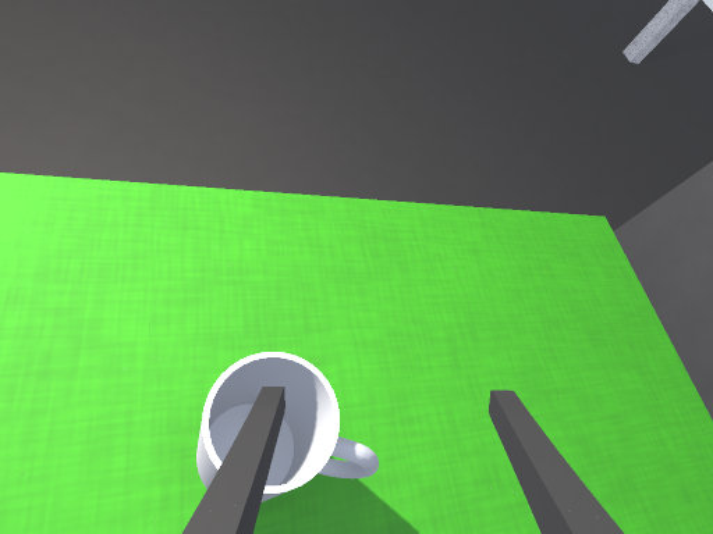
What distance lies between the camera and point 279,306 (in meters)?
0.352

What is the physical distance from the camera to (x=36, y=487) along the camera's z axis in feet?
0.816

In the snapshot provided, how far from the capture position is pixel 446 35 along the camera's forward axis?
2253mm

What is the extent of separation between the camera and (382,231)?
1.400ft

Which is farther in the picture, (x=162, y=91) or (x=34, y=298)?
(x=162, y=91)

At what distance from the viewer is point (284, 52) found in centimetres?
176.1

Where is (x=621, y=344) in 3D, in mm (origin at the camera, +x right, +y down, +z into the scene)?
(274, 80, 455)

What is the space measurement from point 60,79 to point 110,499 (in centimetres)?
150.1

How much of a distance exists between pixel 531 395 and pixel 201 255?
30.6 cm

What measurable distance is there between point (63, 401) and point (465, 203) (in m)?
1.538

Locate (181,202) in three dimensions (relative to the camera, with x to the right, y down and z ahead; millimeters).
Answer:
(-147, -55, 371)

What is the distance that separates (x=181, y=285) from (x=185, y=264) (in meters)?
0.019

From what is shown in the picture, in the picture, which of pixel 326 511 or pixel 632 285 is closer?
pixel 326 511

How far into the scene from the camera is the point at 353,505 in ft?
0.974

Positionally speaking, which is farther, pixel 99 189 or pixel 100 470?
pixel 99 189

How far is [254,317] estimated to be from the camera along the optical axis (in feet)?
1.118

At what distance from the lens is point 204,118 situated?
1449 mm
